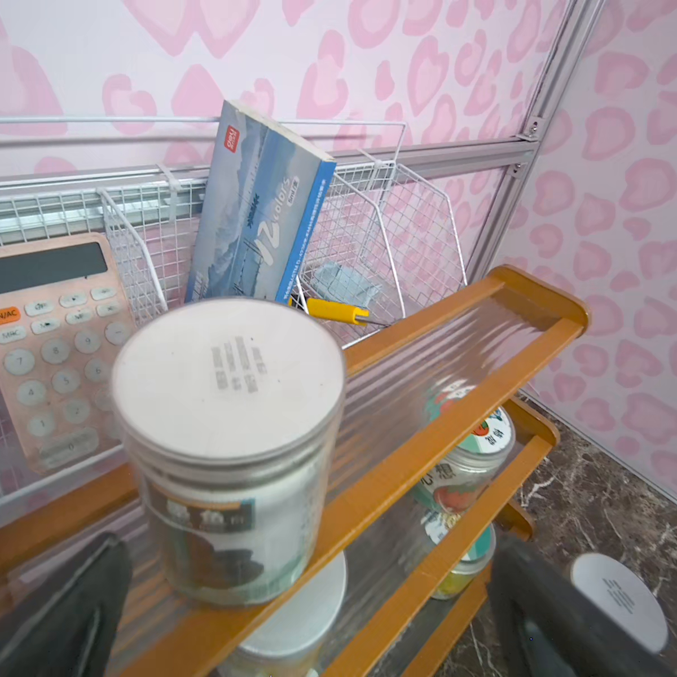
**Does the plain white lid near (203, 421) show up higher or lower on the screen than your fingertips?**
higher

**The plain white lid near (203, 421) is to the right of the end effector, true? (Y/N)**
N

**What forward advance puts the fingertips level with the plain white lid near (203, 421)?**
approximately 3.0cm

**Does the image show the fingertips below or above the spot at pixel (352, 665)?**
above

